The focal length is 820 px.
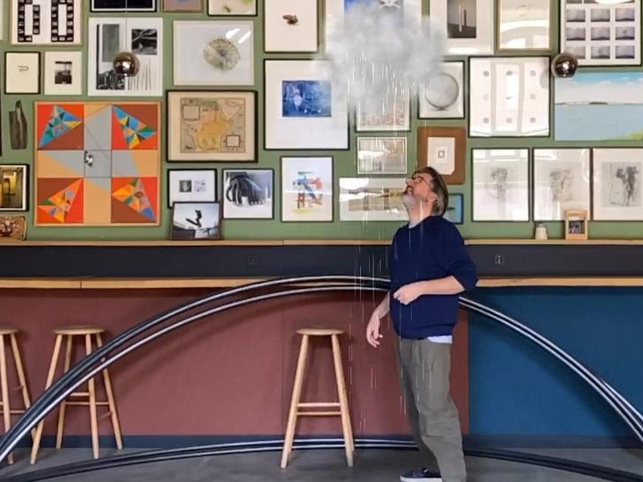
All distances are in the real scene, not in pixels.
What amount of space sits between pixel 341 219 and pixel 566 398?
5.74 feet

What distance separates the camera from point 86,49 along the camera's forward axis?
17.2 ft

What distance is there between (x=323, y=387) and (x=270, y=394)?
1.08 ft

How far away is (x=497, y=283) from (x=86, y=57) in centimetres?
290

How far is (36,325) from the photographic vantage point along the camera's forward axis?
16.9 feet

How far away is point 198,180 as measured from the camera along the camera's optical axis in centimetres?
519

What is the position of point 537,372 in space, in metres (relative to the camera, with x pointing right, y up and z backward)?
(1.31, -0.80, -4.94)

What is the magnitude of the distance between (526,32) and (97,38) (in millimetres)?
2678

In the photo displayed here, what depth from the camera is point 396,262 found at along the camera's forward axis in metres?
3.83

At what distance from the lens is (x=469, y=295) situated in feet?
16.2

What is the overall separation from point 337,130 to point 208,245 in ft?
3.50

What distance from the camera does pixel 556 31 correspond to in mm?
5058

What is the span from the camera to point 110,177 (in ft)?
17.1

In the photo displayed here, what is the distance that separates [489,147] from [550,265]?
0.82m

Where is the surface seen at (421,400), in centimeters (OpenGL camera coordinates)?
(45, -72, -369)

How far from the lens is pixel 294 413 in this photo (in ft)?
15.1

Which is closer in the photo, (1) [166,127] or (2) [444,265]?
(2) [444,265]

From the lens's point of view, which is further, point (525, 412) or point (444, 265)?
point (525, 412)

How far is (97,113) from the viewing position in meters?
5.24

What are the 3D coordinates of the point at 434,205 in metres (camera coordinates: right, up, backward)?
(0.53, 0.17, -3.82)
